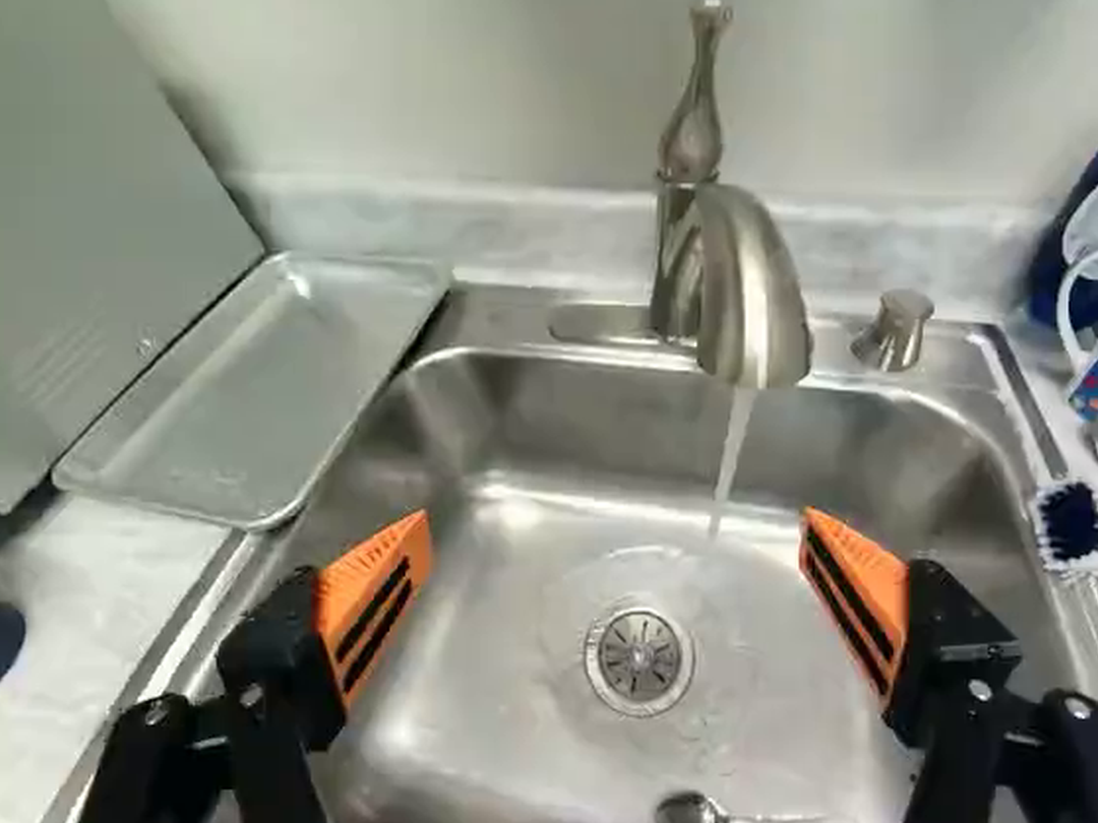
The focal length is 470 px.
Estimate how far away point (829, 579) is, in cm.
15.9
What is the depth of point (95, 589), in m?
0.339
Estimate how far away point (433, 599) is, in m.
0.513
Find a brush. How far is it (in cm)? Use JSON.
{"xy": [1097, 524], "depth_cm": 28.6}
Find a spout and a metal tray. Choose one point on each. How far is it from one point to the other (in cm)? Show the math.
Spout: pixel (752, 306), depth ≈ 20.6 cm
Metal tray: pixel (262, 396), depth ≈ 44.3 cm
Offset in the image plane ≈ 39.2 cm
Depth offset = 44.3 - 20.6 = 23.7 cm
Straight-line distance = √(offset in the image plane² + depth offset²) = √(39.2² + 23.7²) = 45.8 cm
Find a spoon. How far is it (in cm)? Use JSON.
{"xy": [695, 822], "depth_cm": 40.3}
